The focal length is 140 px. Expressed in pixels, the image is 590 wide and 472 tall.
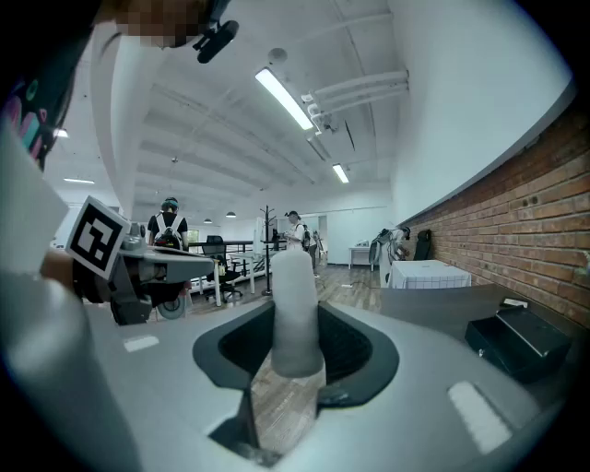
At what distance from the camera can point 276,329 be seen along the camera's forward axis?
8.9cm

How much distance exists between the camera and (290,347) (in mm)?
81

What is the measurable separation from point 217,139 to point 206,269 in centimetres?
372.0

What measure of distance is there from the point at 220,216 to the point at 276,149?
3.981m

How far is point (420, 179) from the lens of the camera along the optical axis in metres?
1.397

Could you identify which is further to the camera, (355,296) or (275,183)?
(275,183)

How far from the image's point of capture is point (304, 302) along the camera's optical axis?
94 mm

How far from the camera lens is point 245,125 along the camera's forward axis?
233.6 centimetres

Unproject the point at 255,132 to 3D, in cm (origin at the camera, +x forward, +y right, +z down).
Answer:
(256.3, -90.3, -218.0)

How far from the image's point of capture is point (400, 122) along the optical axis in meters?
1.573

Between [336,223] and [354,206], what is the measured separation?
83.8cm

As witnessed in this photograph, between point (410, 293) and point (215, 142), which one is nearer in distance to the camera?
point (410, 293)

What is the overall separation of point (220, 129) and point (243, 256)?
2.714 m

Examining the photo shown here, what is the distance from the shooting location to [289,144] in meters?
3.020

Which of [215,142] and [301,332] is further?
[215,142]

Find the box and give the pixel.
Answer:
(517, 336)

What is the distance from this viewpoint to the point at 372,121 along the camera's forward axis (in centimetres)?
183.4

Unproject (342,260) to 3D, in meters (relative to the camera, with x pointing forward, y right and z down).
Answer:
(4.421, 1.475, 0.900)
